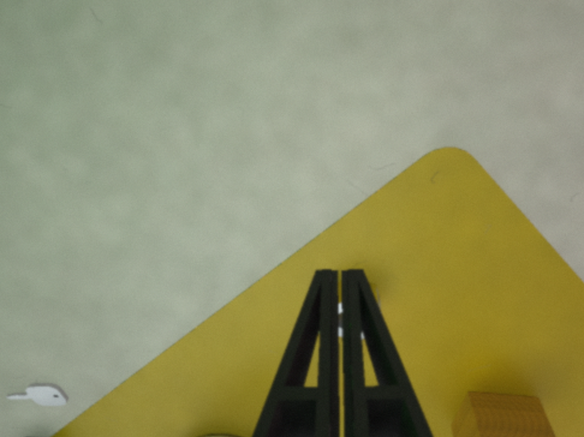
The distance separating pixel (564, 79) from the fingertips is 0.143 meters.
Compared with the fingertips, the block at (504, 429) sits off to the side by 0.115 meters to the right.
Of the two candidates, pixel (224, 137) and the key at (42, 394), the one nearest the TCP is pixel (224, 137).
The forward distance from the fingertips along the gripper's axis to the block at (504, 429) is 0.067 meters.
